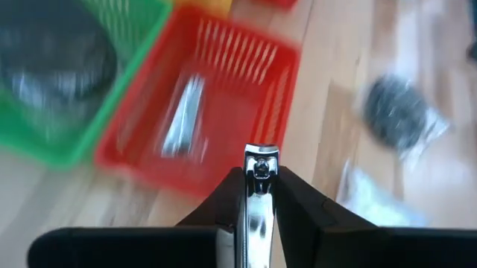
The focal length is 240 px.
The red tray at pixel x=246, y=62, as compared with the green tray at pixel x=133, y=18, is found further to the right in the image.
the on-screen vertical direction for getting the green tray at pixel x=133, y=18 to the red tray at pixel x=246, y=62 is down
